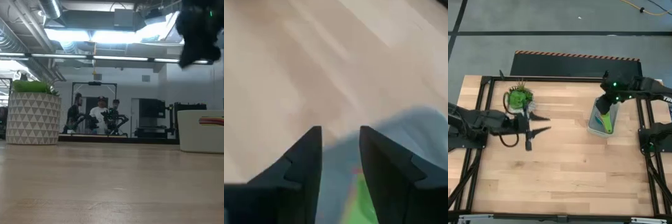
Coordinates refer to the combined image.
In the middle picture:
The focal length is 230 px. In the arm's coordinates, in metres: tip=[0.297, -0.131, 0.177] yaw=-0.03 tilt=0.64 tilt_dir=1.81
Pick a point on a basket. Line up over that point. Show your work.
Basket: at (428, 141)
Spot straight below the gripper: (362, 150)
Error right in the image ~ 0.082 m
Error up in the image ~ 0.010 m
Image right, in the arm's axes = (cos(yaw), sin(yaw)) = (cos(-0.03), sin(-0.03)) = (1.000, -0.030)
Image up, in the arm's axes = (-sin(yaw), cos(yaw)) = (0.030, 1.000)
Move = error right * image right + error up * image up = 0.082 * (1.000, -0.030) + 0.010 * (0.030, 1.000) = (0.082, 0.008) m
New position = tip + move = (0.297, -0.131) + (0.082, 0.008) = (0.379, -0.123) m
Length of the move = sqrt(0.082**2 + 0.008**2) = 0.082 m
Lined up to begin with (within 0.02 m)? 0.082 >= 0.02, so no
